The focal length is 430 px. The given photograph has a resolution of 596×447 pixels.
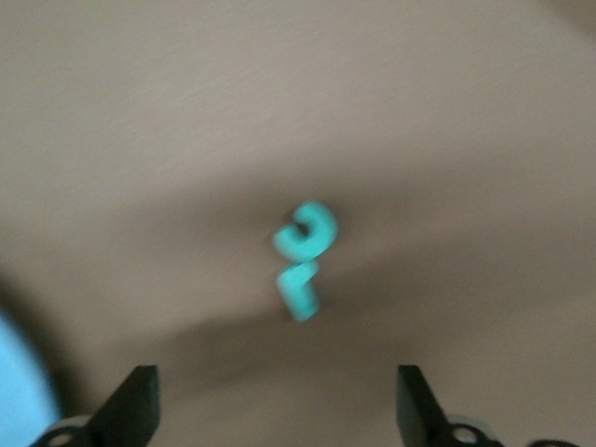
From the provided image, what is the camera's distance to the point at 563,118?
19.9 centimetres

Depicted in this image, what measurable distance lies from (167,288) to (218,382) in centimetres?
5.3

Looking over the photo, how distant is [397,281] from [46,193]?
6.48 inches

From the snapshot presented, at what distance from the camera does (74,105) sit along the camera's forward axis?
18.5 cm

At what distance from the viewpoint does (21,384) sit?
188 millimetres

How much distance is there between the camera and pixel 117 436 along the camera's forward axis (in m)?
0.122

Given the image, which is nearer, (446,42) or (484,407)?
(446,42)

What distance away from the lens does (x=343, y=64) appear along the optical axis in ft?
0.620

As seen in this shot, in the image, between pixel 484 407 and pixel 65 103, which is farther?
pixel 484 407

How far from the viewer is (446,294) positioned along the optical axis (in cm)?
21.0

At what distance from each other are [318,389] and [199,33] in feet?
0.571

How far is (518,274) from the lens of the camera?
21.1cm

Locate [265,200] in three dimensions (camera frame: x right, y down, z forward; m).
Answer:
(-0.015, -0.011, 0.197)

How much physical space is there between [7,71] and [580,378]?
1.015 ft

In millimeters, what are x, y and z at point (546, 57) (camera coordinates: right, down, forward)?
(115, -77, 194)

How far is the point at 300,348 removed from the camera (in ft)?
0.689

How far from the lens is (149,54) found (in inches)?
7.22

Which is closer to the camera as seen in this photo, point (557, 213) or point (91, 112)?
point (91, 112)

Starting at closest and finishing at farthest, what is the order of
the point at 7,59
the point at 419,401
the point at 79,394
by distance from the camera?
the point at 419,401 → the point at 7,59 → the point at 79,394

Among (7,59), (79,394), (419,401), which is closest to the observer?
(419,401)

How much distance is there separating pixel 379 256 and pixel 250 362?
80 millimetres

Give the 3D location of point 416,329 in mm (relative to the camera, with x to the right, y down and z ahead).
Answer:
(58, 52, 212)

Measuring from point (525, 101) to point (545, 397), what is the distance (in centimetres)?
15.1
